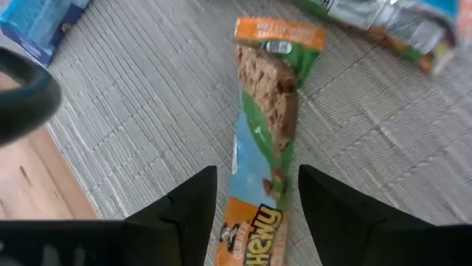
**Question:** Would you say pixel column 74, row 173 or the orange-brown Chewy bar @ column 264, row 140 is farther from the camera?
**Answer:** pixel column 74, row 173

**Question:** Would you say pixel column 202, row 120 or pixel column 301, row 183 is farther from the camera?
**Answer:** pixel column 202, row 120

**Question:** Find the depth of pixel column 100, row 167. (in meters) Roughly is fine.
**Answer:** approximately 0.15 m

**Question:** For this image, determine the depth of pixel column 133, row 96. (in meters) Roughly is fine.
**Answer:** approximately 0.14 m

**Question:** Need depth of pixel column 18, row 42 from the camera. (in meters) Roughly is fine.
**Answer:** approximately 0.15 m

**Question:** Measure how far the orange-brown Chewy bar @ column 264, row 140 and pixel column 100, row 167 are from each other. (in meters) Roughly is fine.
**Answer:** approximately 0.11 m

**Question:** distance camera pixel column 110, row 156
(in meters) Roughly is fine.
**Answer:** approximately 0.14 m

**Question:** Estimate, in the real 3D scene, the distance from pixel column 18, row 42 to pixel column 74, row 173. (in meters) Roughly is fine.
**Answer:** approximately 0.09 m

